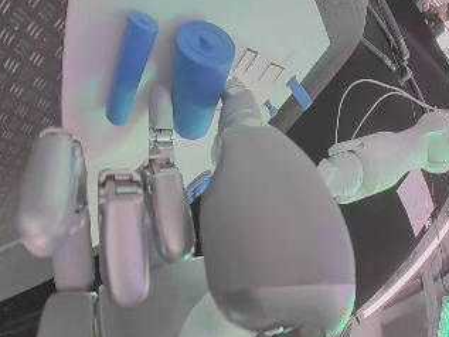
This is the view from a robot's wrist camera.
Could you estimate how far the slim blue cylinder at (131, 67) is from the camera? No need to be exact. 8 cm
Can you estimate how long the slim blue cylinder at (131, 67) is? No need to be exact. 5 cm
